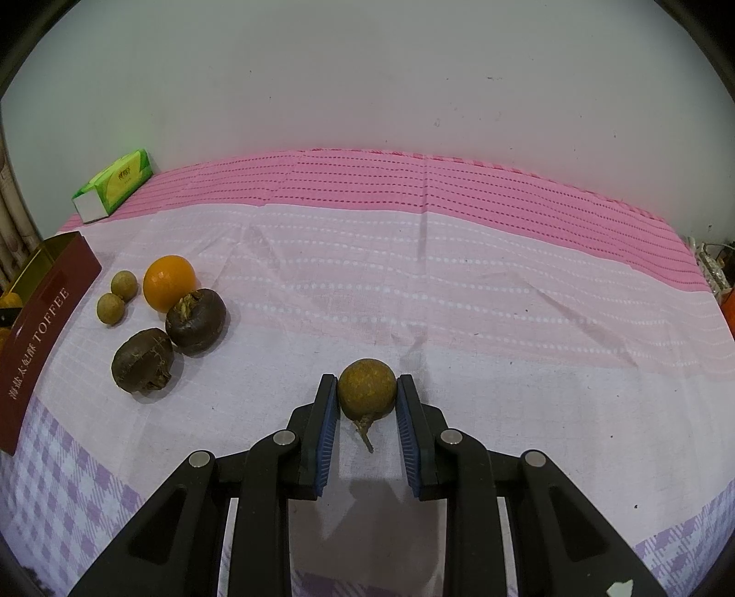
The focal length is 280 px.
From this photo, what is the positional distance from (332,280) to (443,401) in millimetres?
96

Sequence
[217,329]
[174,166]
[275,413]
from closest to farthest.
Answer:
[275,413], [217,329], [174,166]

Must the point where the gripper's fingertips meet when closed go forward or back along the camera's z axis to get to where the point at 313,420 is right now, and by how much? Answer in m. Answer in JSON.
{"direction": "back", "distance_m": 0.042}

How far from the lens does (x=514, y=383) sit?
0.12m

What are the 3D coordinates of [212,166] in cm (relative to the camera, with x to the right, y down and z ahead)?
(-21.7, -20.4, 31.9)

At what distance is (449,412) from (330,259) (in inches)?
4.74

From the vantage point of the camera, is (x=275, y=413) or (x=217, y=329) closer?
(x=275, y=413)

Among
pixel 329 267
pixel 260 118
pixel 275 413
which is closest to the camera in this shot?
pixel 275 413

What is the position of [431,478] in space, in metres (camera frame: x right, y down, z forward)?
(0.018, 0.045, 0.065)

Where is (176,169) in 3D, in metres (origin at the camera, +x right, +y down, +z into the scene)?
(-0.307, -0.230, 0.340)

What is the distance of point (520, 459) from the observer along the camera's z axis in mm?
66

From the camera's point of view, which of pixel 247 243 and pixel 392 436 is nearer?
pixel 392 436

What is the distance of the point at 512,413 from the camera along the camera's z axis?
115 millimetres

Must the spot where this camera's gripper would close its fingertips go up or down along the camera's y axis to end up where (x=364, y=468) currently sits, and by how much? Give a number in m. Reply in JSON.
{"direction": "down", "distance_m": 0.028}

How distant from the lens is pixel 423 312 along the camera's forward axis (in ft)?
0.51

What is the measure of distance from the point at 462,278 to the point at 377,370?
3.67 inches

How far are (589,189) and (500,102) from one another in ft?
0.59

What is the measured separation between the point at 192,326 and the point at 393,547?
140mm

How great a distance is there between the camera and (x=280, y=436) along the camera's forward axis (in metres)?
0.08

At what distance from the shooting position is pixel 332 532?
0.09 m

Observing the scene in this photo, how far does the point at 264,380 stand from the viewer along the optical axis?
13.0 centimetres

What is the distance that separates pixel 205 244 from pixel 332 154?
0.638ft

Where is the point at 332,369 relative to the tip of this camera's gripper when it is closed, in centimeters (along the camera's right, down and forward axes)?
(-1.7, -0.8, 0.5)

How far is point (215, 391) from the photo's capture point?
12.5 centimetres

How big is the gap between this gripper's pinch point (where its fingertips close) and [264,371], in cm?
5.2

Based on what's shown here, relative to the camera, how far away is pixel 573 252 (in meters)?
0.20

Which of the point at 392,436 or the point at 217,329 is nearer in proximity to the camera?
the point at 392,436
